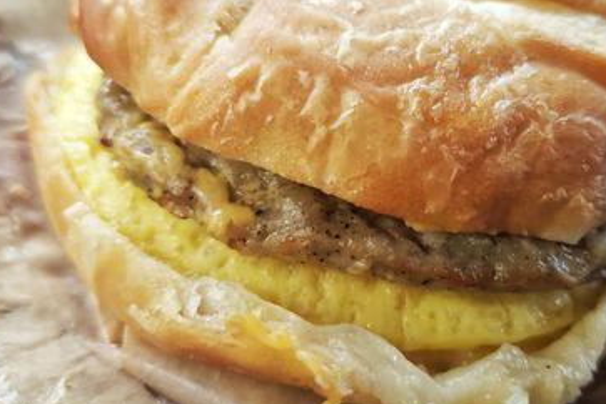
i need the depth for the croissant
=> 192 mm
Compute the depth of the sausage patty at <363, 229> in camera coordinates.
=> 203 mm
